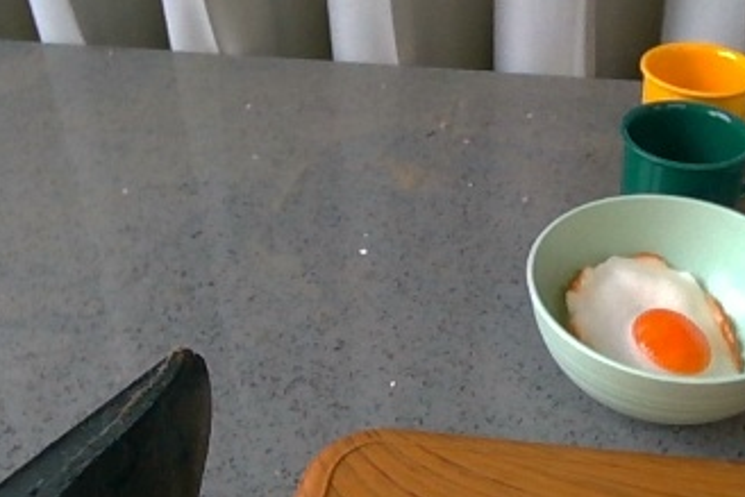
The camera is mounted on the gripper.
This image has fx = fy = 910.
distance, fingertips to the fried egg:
0.33 m.
